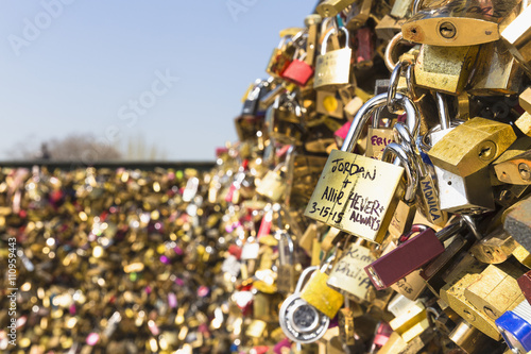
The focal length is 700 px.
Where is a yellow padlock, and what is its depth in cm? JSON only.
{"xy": [323, 291], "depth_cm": 57.3}
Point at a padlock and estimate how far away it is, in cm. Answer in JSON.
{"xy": [359, 188], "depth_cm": 42.4}
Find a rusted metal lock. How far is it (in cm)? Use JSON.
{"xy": [410, 254], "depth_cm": 43.2}
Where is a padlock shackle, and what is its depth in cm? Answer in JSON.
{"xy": [371, 108], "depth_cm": 45.0}
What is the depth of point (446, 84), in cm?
42.6
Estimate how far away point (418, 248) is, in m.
0.433
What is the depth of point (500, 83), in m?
0.408
